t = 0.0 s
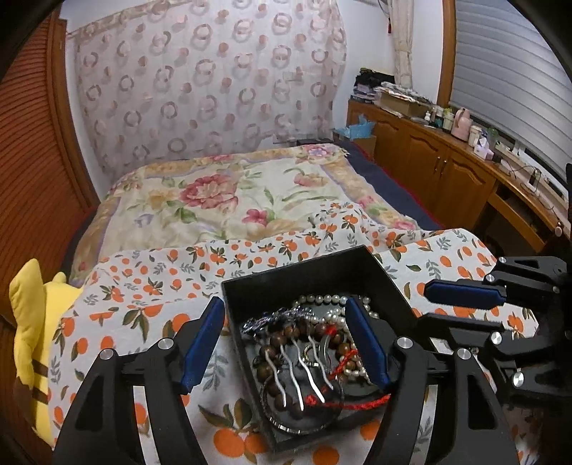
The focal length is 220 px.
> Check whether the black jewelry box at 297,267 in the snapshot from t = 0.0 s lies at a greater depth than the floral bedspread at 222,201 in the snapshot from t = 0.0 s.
No
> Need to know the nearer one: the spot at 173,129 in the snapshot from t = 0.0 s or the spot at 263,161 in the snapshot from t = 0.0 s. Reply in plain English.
Of the spot at 173,129 in the snapshot from t = 0.0 s and the spot at 263,161 in the snapshot from t = 0.0 s, the shallower in depth is the spot at 263,161 in the snapshot from t = 0.0 s.
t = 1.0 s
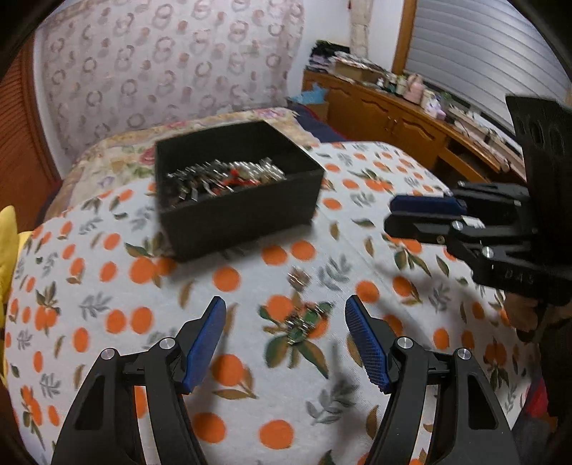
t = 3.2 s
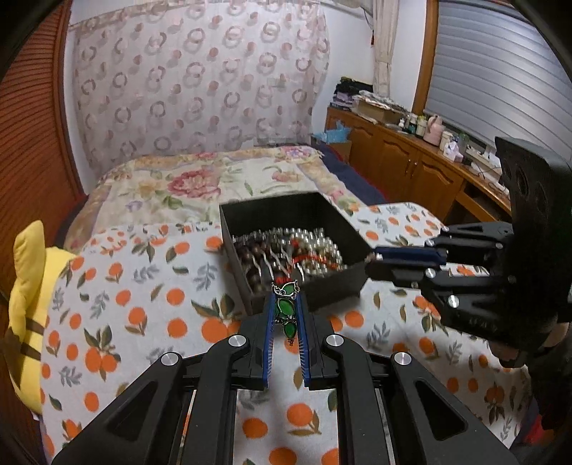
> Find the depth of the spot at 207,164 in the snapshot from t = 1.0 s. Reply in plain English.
Seen from the camera, the spot at 207,164 in the snapshot from t = 1.0 s lies at a depth of 21.3 centimetres.
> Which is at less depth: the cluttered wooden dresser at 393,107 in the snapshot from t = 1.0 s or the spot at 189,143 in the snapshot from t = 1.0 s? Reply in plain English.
Depth-wise, of the cluttered wooden dresser at 393,107 in the snapshot from t = 1.0 s and the spot at 189,143 in the snapshot from t = 1.0 s, the nearer is the spot at 189,143 in the snapshot from t = 1.0 s.
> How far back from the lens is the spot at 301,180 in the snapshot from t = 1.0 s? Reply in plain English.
As far as I can tell, the spot at 301,180 in the snapshot from t = 1.0 s is 15.9 centimetres from the camera.
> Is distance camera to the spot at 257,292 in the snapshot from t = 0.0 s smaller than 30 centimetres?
Yes
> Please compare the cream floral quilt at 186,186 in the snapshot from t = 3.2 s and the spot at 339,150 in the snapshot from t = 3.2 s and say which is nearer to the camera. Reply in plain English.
Of the cream floral quilt at 186,186 in the snapshot from t = 3.2 s and the spot at 339,150 in the snapshot from t = 3.2 s, nearest the camera position is the cream floral quilt at 186,186 in the snapshot from t = 3.2 s.
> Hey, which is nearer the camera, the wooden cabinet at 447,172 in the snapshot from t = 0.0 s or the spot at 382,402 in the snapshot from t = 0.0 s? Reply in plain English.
Comparing the wooden cabinet at 447,172 in the snapshot from t = 0.0 s with the spot at 382,402 in the snapshot from t = 0.0 s, the nearer to the camera is the spot at 382,402 in the snapshot from t = 0.0 s.
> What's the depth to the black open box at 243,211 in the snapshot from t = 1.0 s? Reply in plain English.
The photo places the black open box at 243,211 in the snapshot from t = 1.0 s at a depth of 15.4 centimetres.
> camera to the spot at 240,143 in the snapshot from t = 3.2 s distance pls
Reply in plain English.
The camera sees the spot at 240,143 in the snapshot from t = 3.2 s at a depth of 187.9 centimetres.
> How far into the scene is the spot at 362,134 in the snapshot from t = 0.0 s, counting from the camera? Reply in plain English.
The spot at 362,134 in the snapshot from t = 0.0 s is at a depth of 154.8 centimetres.
